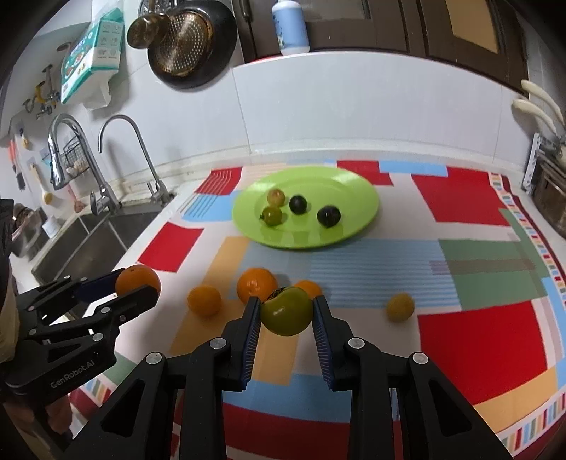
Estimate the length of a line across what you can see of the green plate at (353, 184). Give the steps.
Actual span ~ 21.4 cm
Edges: (231, 210), (379, 204)
Span in the image = sqrt((379 - 231)**2 + (210 - 204)**2) = 148 px
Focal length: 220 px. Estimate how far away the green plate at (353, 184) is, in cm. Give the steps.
Distance = focal length * actual span / span in the image = 220 * 21.4 / 148 = 31.8 cm
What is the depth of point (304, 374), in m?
0.155
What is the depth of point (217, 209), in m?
0.373
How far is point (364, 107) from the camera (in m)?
0.338
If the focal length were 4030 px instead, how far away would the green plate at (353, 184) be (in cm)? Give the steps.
Distance = focal length * actual span / span in the image = 4030 * 21.4 / 148 = 582.7 cm
